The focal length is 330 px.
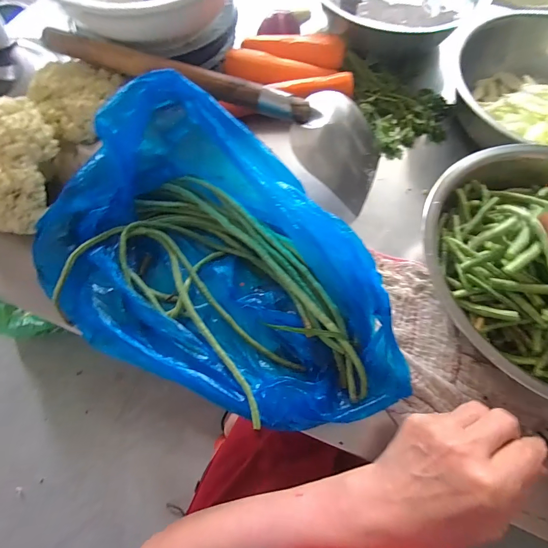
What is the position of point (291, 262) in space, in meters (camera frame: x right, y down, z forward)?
(0.019, -0.013, 0.364)

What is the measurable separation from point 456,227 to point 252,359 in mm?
260

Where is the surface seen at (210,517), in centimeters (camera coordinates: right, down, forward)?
(-5.9, 22.7, 30.8)

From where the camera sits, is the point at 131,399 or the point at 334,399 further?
the point at 131,399

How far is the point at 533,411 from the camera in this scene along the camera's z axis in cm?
32.8

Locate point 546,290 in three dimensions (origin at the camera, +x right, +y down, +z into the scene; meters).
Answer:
(0.241, 0.014, 0.292)

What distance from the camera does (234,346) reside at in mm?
356

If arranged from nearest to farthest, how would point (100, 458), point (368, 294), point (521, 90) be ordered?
point (368, 294) → point (521, 90) → point (100, 458)

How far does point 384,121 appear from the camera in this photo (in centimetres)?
47.8

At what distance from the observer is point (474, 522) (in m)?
0.216

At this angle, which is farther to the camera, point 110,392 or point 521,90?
point 110,392

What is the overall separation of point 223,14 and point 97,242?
0.397 m

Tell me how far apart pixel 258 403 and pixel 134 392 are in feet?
2.977

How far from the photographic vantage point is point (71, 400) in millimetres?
1075

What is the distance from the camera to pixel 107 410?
1.047 m

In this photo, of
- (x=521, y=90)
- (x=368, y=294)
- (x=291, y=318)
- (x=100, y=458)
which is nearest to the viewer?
(x=368, y=294)

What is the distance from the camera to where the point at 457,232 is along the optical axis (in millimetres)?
355

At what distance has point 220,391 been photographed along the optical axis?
31.7 centimetres

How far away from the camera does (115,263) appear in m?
0.353

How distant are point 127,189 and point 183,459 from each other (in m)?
0.934

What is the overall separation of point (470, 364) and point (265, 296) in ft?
0.743

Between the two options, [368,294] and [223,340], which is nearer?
[368,294]

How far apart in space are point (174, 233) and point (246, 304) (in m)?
0.132
